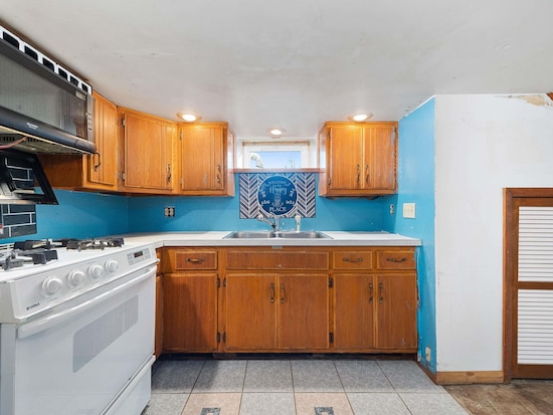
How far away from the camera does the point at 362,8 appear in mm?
1071

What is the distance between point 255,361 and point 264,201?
1.48 meters

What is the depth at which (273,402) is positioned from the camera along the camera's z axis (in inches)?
59.5

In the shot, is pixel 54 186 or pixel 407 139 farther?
pixel 407 139

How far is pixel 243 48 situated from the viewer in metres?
1.31

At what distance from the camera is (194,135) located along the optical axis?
2.37 metres

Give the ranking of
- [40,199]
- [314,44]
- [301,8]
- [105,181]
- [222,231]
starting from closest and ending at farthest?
[301,8] < [314,44] < [40,199] < [105,181] < [222,231]

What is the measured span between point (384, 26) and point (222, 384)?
2.23m

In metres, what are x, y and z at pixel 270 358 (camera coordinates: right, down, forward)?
(-0.04, 1.20, 1.99)

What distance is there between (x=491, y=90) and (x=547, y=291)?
1423mm

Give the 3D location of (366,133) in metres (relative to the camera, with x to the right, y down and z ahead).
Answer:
(0.82, -0.67, 2.35)

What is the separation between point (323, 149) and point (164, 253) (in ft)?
5.54

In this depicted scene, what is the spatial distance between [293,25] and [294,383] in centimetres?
207

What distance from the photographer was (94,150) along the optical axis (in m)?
1.56

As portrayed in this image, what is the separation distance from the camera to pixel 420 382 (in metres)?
1.71

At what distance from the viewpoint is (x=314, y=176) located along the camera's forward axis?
8.96 ft

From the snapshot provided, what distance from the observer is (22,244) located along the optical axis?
130cm

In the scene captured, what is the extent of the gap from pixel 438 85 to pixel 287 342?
2094 mm

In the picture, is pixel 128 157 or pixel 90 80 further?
pixel 128 157

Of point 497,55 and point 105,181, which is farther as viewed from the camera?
point 105,181

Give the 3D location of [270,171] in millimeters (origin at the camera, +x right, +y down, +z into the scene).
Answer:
(-58, -372, 2697)

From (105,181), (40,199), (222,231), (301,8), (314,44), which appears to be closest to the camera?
(301,8)

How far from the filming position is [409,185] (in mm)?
2117
